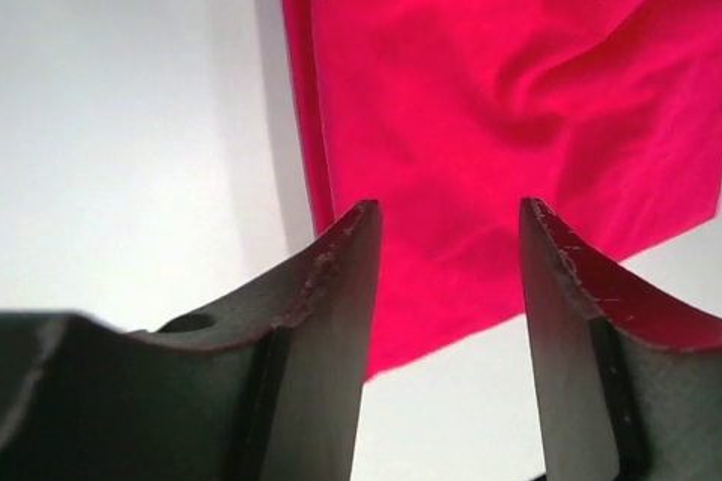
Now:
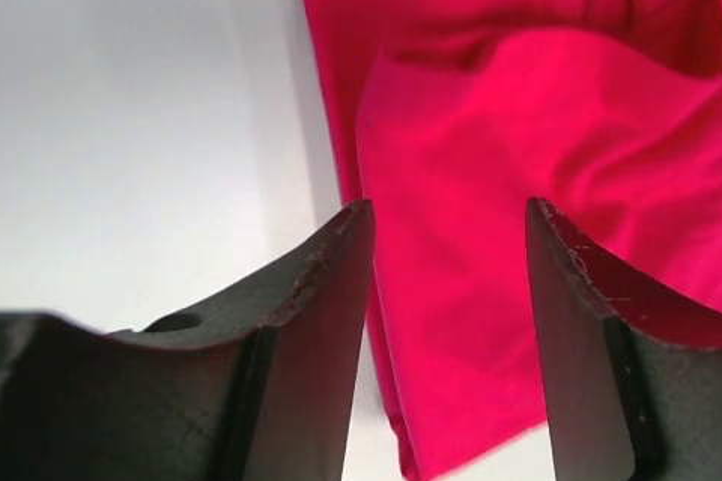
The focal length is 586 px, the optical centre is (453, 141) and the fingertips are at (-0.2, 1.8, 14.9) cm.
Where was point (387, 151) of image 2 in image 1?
[341, 25]
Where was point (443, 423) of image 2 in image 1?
[387, 312]
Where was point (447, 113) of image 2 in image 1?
out of view
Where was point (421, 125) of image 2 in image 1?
[374, 4]
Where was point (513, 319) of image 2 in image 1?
[459, 215]
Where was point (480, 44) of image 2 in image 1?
out of view
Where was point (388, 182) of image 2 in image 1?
[341, 57]
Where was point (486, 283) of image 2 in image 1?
[433, 176]
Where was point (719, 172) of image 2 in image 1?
[648, 87]
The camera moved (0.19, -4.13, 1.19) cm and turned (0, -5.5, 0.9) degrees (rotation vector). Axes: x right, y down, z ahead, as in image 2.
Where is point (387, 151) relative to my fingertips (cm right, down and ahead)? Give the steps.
Match in image 1: (341, 25)
Lens distortion: small
With the camera's turn undone = (341, 25) rotated by (0, 5.5, -0.9) degrees = (397, 28)
Parallax in y = 28 - 151 = -123 px
Pixels from centre = 28 - 141 = -113 px
Depth = (focal length * move down - pixels from centre * move ahead) / parallax = (586 * (-4.13) - (-113) * 1.19) / (-123) = (-2420.18 - (-134.47)) / (-123) = -2285.71 / (-123) = 18.6 cm
Right of the camera = (x - centre x) * depth / focal length = (387 - 453) * 18.6 / 586 = -2.1 cm
Down from the camera = (y - centre y) * depth / focal length = (151 - 141) * 18.6 / 586 = 0.3 cm
Offset = (right, down, depth) - fingertips = (-2.1, 0.3, 18.6) - (-0.2, 1.8, 14.9) = (-1.9, -1.5, 3.7) cm
Between the fingers? no
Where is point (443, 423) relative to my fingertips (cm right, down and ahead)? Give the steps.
Match in image 1: (387, 312)
Lens distortion: small
With the camera's turn undone = (387, 312) rotated by (0, 5.5, -0.9) degrees = (446, 312)
Parallax in y = 312 - 423 = -111 px
Pixels from centre = 312 - 141 = 171 px
Depth = (focal length * move down - pixels from centre * move ahead) / parallax = (586 * (-4.13) - 171 * 1.19) / (-111) = (-2420.18 - 203.49) / (-111) = -2623.67 / (-111) = 23.6 cm
Right of the camera = (x - centre x) * depth / focal length = (443 - 453) * 23.6 / 586 = -0.4 cm
Down from the camera = (y - centre y) * depth / focal length = (423 - 141) * 23.6 / 586 = 11.4 cm
Offset = (right, down, depth) - fingertips = (-0.4, 11.4, 23.6) - (-0.2, 1.8, 14.9) = (-0.2, 9.6, 8.7) cm
Between the fingers? no
